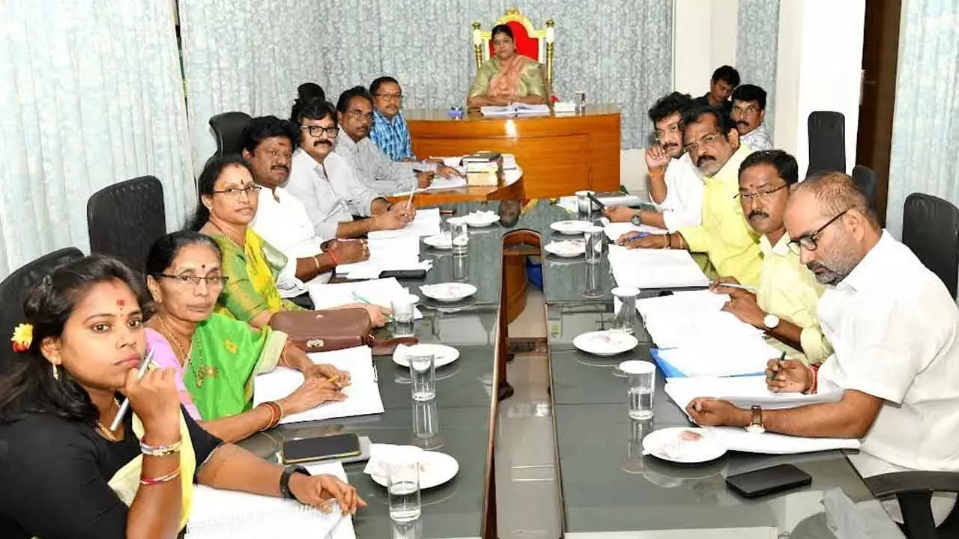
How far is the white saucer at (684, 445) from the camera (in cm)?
177.7
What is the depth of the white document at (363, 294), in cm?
285.0
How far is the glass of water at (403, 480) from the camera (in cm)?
155.9
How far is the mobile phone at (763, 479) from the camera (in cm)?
164.2
